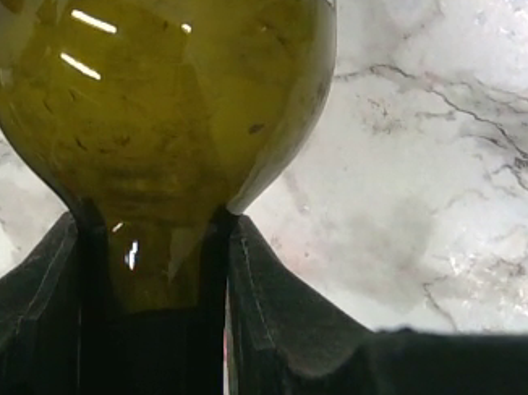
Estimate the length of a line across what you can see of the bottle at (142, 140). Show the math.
True size ≈ 5.6 cm
Endpoints: (10, 140), (302, 140)
Size in pixels = 302 - 10 = 292 px
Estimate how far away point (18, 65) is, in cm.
11.1
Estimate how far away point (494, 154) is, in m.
0.263
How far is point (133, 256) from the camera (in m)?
0.116
